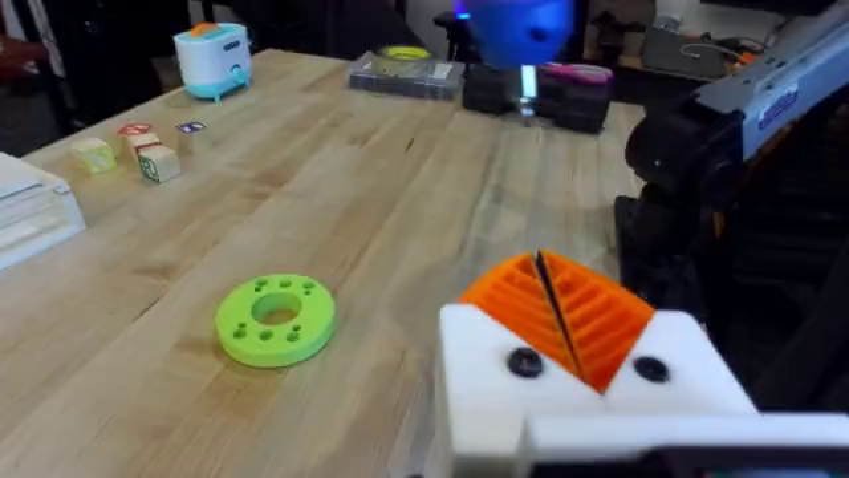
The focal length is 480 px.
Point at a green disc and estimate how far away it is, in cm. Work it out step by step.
Location: (263, 344)
Endpoints: (216, 321), (333, 321)
Size in pixels = 333 - 216 = 117 px
True size ~ 8.6 cm
Depth = focal length * true size / size in pixels = 480 * 8.6 / 117 = 35.3 cm
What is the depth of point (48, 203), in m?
0.444
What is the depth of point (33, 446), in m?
0.293
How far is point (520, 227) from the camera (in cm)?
52.9
